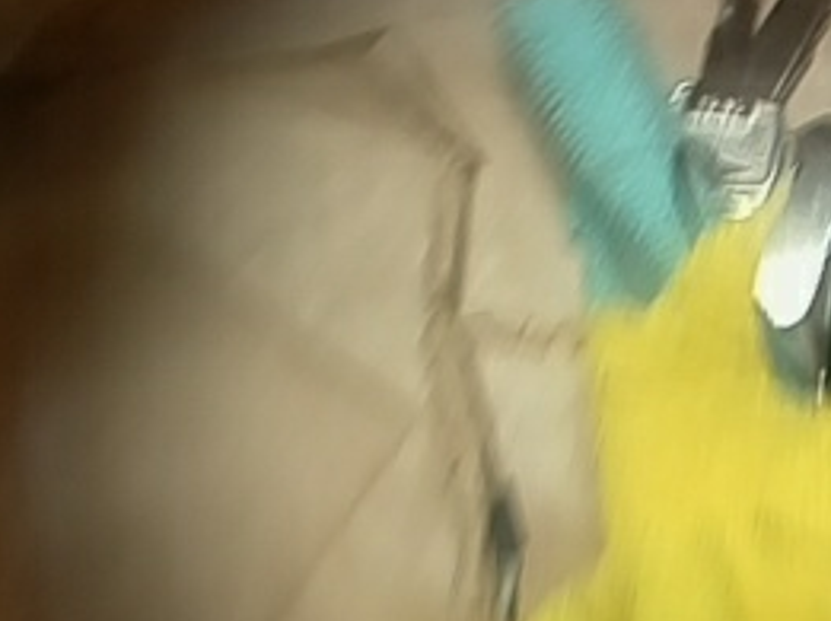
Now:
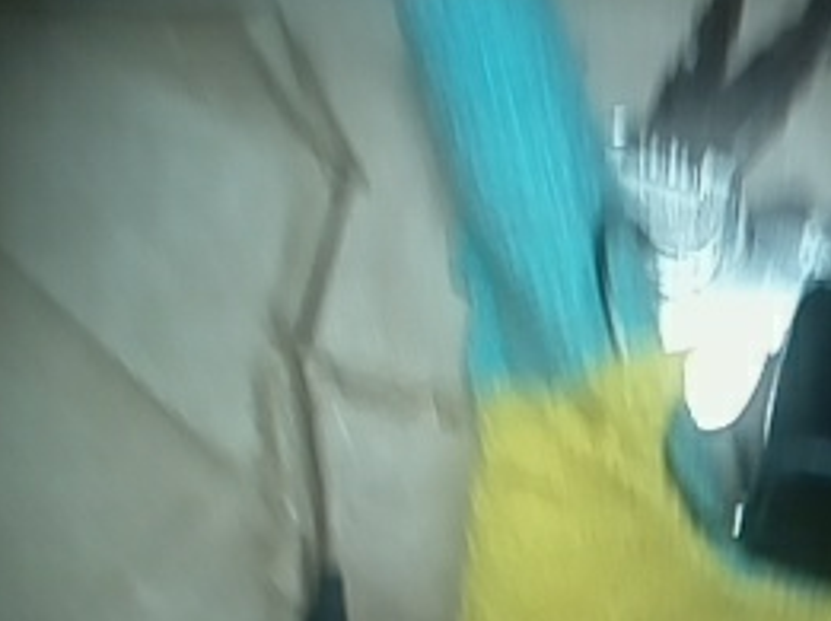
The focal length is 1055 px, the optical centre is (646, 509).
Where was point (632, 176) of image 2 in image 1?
[694, 123]
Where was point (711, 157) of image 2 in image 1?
[756, 98]
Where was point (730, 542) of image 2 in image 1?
[818, 403]
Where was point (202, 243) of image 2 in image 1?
[365, 238]
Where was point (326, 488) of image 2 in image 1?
[490, 416]
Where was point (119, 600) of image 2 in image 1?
[342, 528]
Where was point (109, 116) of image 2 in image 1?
[278, 150]
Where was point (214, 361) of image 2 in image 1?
[389, 328]
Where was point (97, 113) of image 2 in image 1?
[268, 149]
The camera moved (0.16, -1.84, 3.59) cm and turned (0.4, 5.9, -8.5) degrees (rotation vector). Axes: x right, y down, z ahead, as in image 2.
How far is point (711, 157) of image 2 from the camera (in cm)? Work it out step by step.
Match in image 1: (756, 98)
Lens distortion: small
With the camera's turn undone = (756, 98) rotated by (-0.4, -5.9, 8.5) degrees = (705, 122)
Parallax in y = 122 - 157 = -35 px
Pixels from centre = 122 - 509 = -387 px
Depth = (focal length * move down - pixels from centre * move ahead) / parallax = (1055 * (-1.84) - (-387) * 3.59) / (-35) = (-1941.2 - (-1389.33)) / (-35) = -551.87 / (-35) = 15.8 cm
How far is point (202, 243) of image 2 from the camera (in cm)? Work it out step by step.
Match in image 1: (365, 238)
Lens distortion: too large to triangulate
Depth: about 15.3 cm
